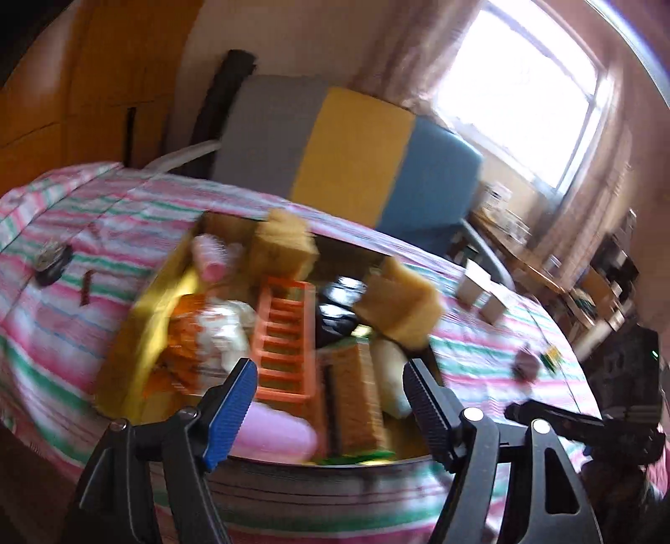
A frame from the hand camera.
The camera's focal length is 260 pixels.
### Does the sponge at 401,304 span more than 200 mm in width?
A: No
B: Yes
A: No

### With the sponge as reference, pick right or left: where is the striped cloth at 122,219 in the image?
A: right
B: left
B: left

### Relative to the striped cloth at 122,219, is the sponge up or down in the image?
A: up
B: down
B: down

